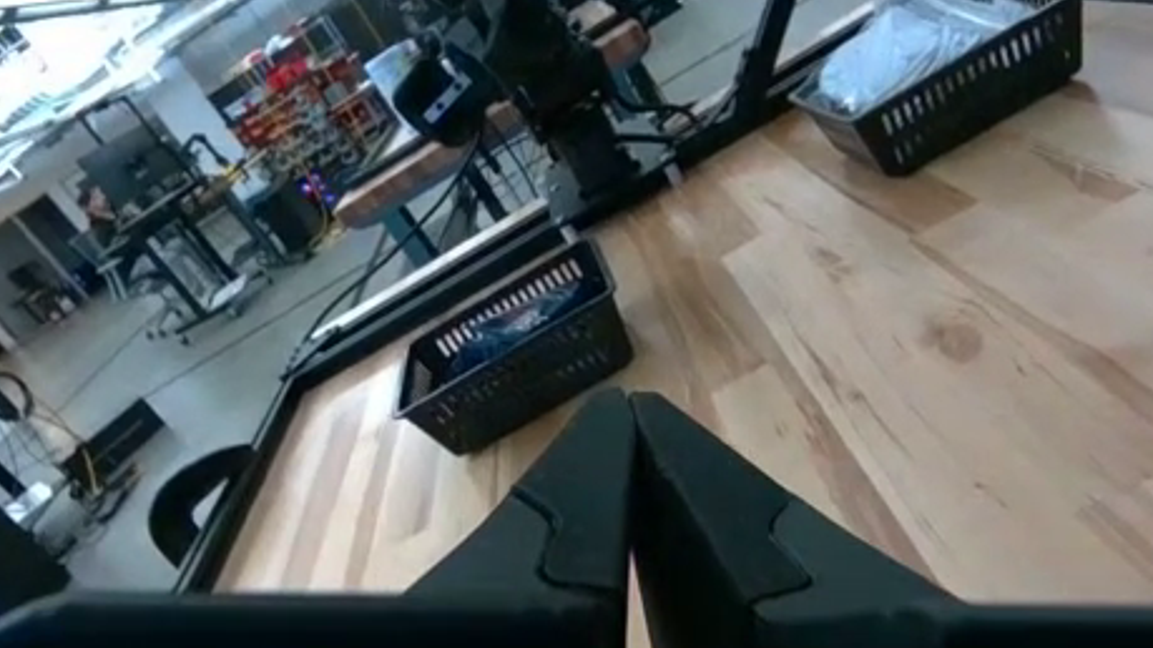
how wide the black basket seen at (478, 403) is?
around 14.1 centimetres
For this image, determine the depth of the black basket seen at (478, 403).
around 49.1 centimetres
